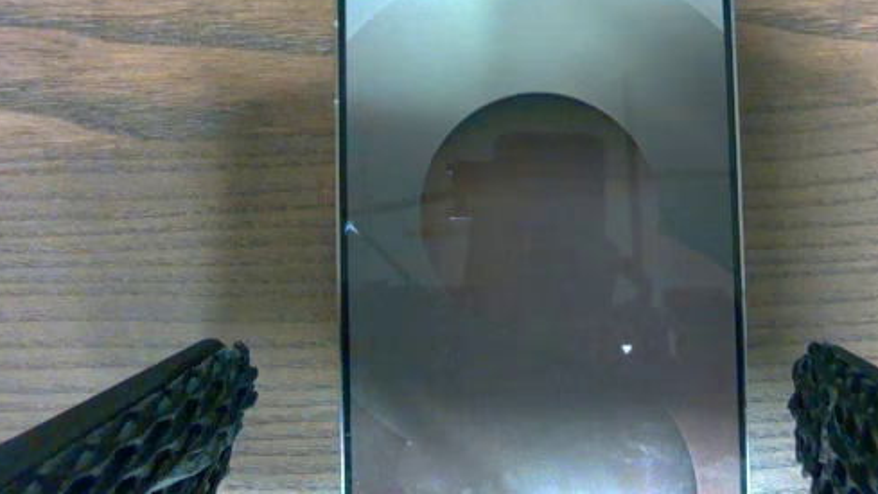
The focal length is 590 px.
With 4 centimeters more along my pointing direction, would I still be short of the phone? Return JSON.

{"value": false}

